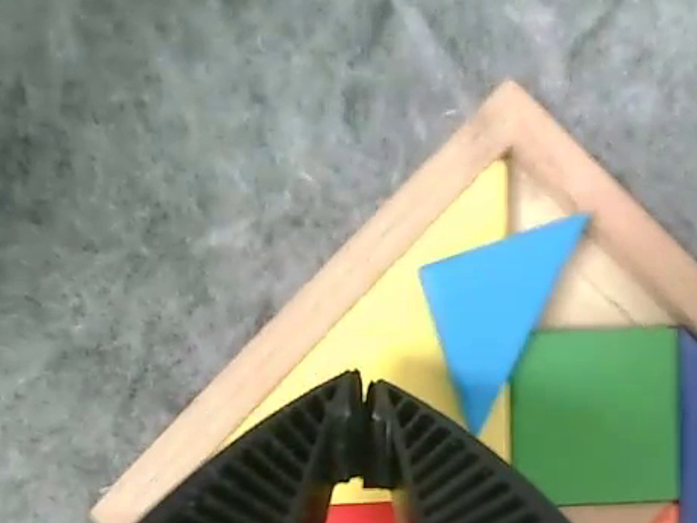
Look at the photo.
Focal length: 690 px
The point at (376, 376) is at a depth of 143 millimetres.
Along the camera's viewing axis, the green square at (593, 413) is 143 millimetres out.
The camera sees the tray at (314, 313) at a depth of 142 millimetres.
From the viewpoint of this photo, the point at (9, 123) is 150 millimetres away.
